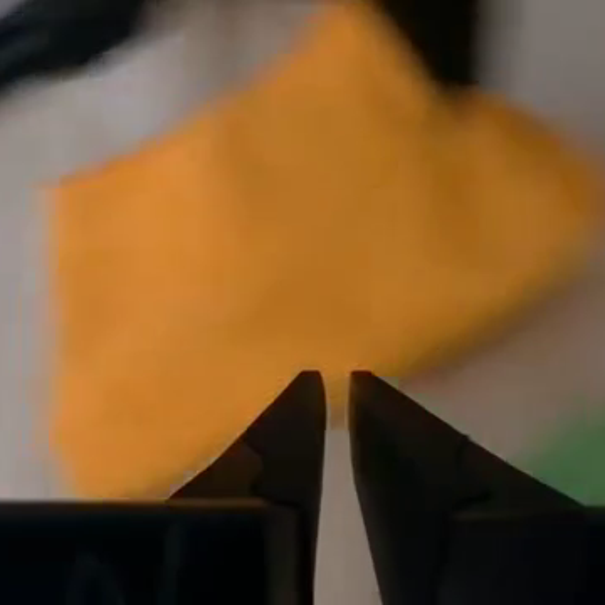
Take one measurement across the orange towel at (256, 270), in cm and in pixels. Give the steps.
Physical size ≈ 21.2 cm
Opposite edges: (55, 408), (502, 103)
Apparent size = √((502 - 55)² + (408 - 103)²) = 541 px
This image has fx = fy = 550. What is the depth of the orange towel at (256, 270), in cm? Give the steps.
Distance = focal length · physical size / apparent size = 550 · 21.2 / 541 = 21.6 cm
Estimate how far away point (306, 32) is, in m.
0.26
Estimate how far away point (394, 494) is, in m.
0.08
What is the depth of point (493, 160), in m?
0.18
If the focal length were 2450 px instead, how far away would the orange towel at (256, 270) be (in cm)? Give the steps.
Distance = focal length · physical size / apparent size = 2450 · 21.2 / 541 = 96.0 cm
